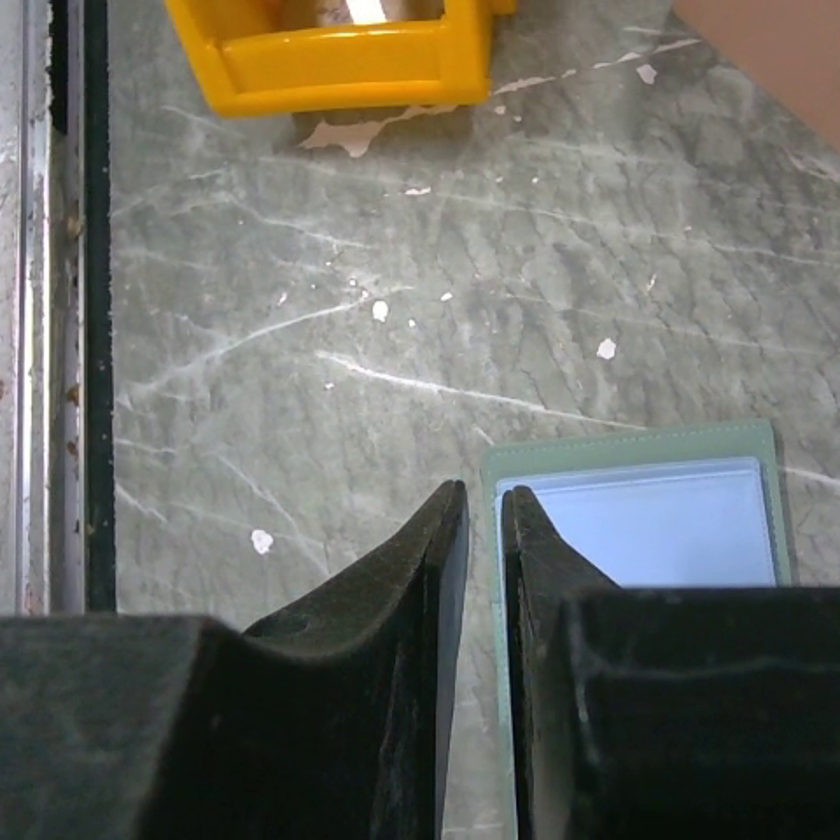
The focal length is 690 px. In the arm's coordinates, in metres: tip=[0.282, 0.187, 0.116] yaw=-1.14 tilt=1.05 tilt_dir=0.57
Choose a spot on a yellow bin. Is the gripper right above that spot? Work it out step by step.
Yellow bin: pixel (258, 69)
Going straight down, the gripper lands at: (569, 503)
Error right in the image ≈ -0.110 m
Error up in the image ≈ 0.163 m
Image right, in the arm's axes = (cos(yaw), sin(yaw)) = (cos(-1.14), sin(-1.14)) = (0.418, -0.909)
Image up, in the arm's axes = (-sin(yaw), cos(yaw)) = (0.909, 0.418)
Move = error right × image right + error up × image up = -0.110 × (0.418, -0.909) + 0.163 × (0.909, 0.418) = (0.102, 0.168) m
Target = tip + move = (0.282, 0.187) + (0.102, 0.168) = (0.384, 0.355) m
Distance to move = √(0.102² + 0.168²) = 0.197 m
Lined up (within 0.02 m)? 0.197 ≥ 0.02, so no
